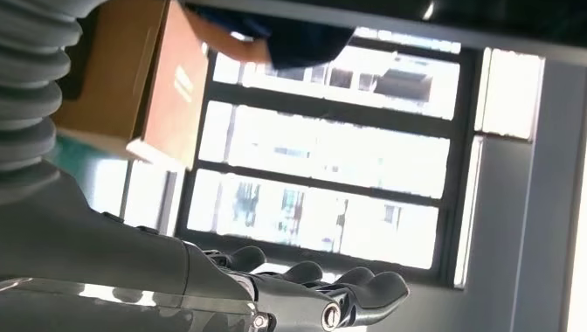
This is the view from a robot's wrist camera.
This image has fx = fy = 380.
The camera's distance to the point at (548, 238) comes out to 6.2 feet.
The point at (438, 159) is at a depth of 7.0 feet.
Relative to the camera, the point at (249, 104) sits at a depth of 7.4 feet.
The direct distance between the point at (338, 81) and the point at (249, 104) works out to 1.8 feet.
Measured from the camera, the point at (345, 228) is 7.0 feet away.
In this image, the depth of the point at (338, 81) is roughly 7.4 feet.
